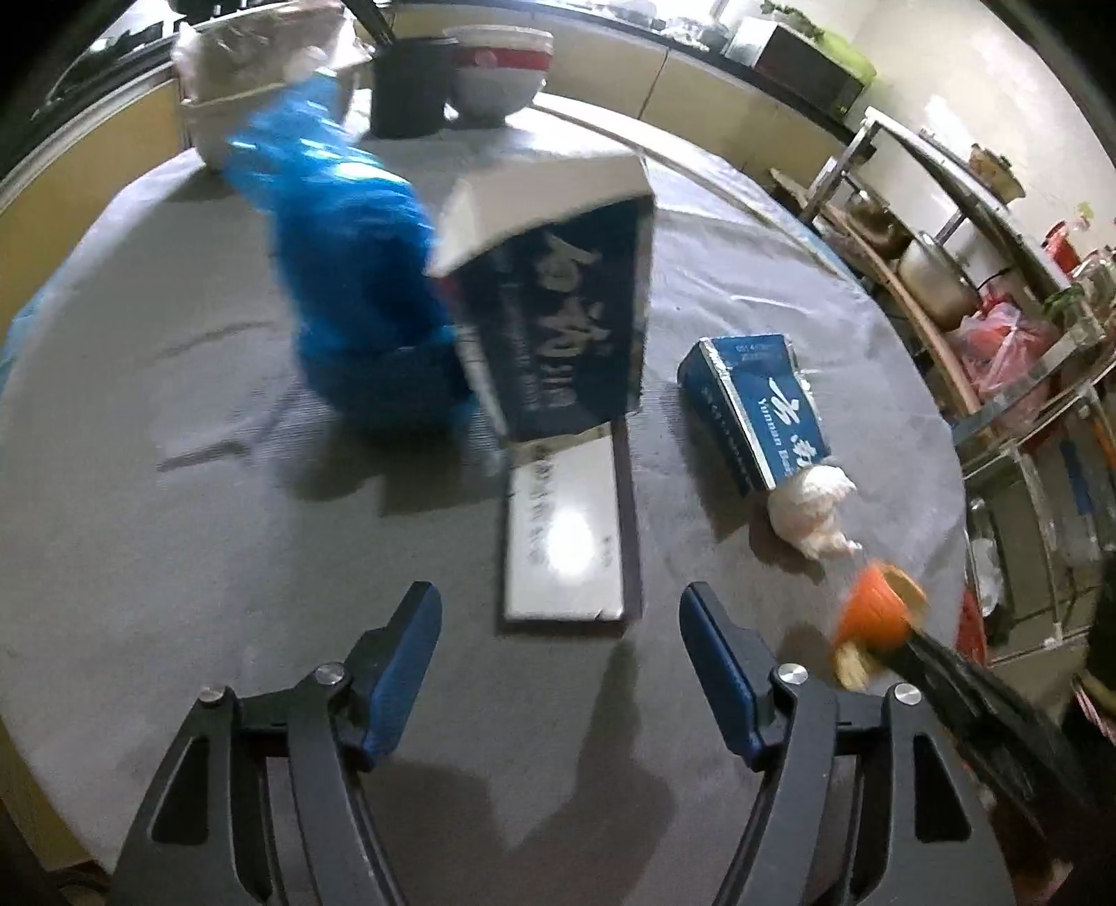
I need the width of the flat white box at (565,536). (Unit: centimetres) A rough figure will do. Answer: I'd estimate 4 centimetres.
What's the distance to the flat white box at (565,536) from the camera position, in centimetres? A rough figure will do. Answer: Looks like 14 centimetres.
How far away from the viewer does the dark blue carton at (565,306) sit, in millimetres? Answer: The dark blue carton at (565,306) sits about 103 millimetres away.
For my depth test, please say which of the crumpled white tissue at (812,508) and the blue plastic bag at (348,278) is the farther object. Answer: The crumpled white tissue is further away.
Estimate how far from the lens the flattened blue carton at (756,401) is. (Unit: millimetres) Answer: It's 166 millimetres away.
